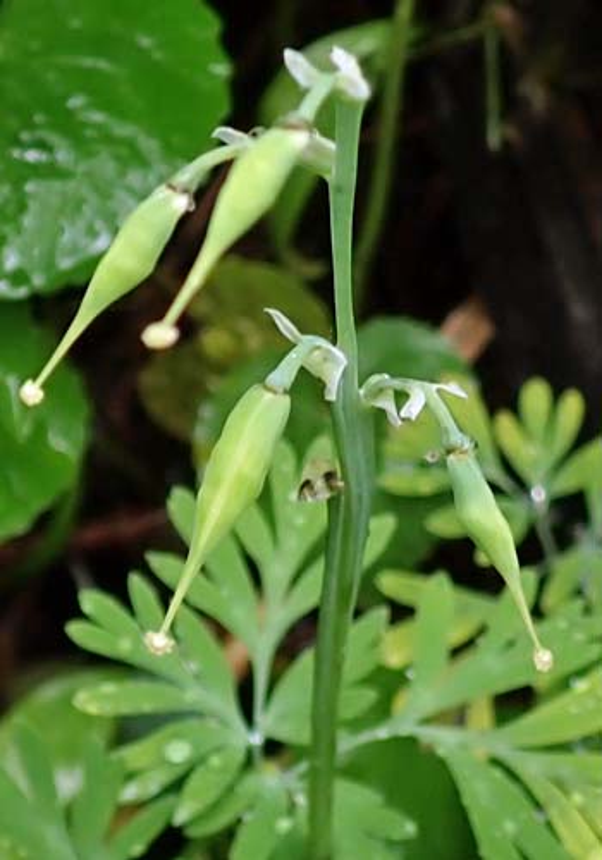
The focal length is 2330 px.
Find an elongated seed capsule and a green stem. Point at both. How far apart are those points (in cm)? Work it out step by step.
Elongated seed capsule: pixel (227, 484), depth ≈ 14.3 cm
Green stem: pixel (492, 88), depth ≈ 24.7 cm
Gap in the image plane ≈ 4.7 cm
Depth gap = 24.7 − 14.3 = 10.4 cm
Distance = √(gap in the image plane² + depth gap²) = √(4.7² + 10.4²) = 11.4 cm
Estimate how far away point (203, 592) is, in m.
0.191
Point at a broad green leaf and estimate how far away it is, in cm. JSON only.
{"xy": [226, 346], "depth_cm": 24.5}
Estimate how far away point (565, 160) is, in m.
0.247
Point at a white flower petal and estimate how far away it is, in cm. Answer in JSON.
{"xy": [350, 74], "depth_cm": 14.2}
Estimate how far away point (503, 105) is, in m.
0.249
